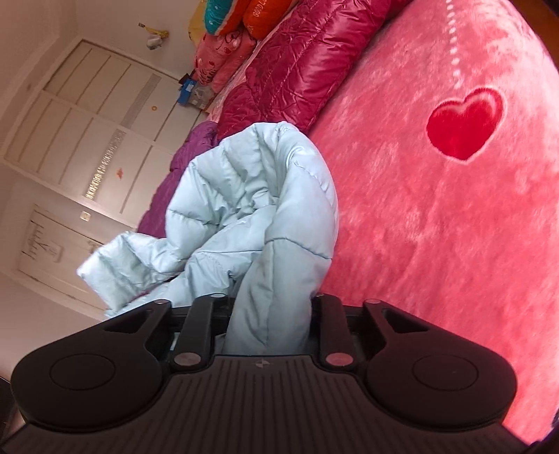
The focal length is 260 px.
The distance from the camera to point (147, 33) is 1.58 metres.
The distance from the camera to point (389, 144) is 0.17 metres.
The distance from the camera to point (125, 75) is 1.94 metres.
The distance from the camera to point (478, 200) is 0.10 metres.
